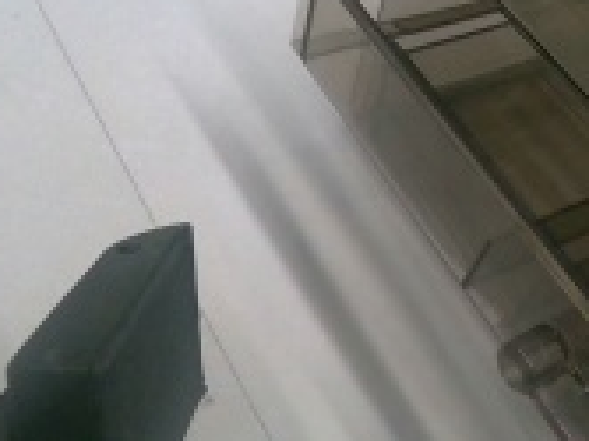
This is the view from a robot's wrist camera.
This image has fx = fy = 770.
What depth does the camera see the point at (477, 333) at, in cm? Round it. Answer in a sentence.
The distance between the lens and the point at (477, 333) is 20cm.

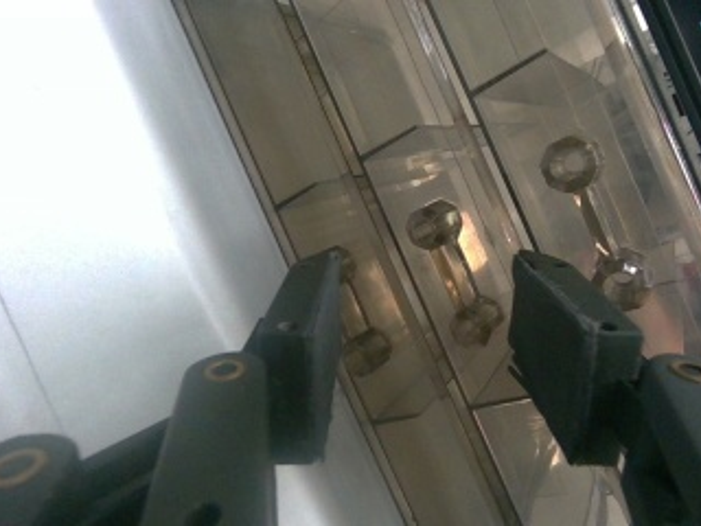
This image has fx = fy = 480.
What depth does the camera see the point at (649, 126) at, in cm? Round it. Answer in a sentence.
The distance between the lens and the point at (649, 126) is 9cm.

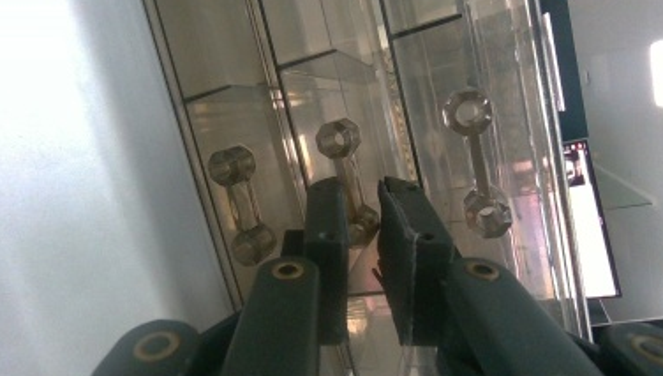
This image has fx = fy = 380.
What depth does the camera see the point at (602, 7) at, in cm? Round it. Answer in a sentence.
The distance between the lens and the point at (602, 7) is 202cm.

